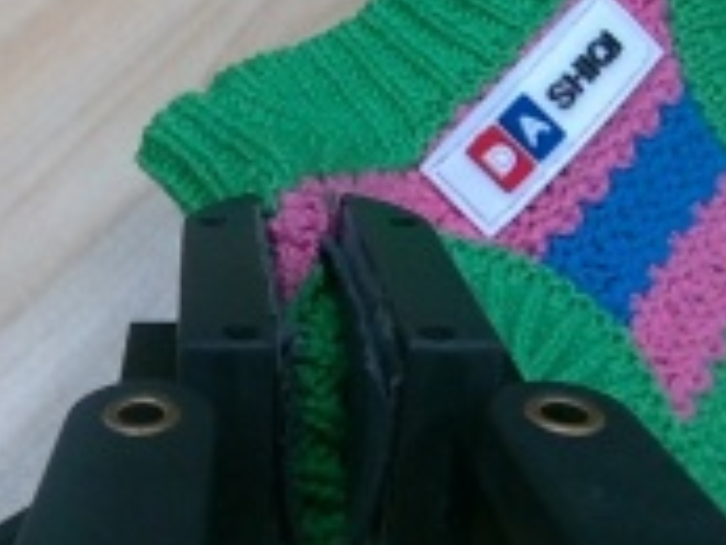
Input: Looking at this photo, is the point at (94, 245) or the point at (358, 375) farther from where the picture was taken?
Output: point at (94, 245)
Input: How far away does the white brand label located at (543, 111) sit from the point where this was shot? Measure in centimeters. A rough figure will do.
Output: 13
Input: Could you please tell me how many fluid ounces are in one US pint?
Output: 16 US fluid ounces
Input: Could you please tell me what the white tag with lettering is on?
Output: On the knitted item
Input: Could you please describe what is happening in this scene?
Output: A black two-jawed gripper is positioned over a knitted item in green, pink and blue. The knit has ribbed green edges and lies on a pale surface with a wood-like grain.
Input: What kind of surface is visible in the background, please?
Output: It is a pale surface with a wood-like grain.
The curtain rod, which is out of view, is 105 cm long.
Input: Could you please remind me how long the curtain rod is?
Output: The curtain rod is 105 cm long.
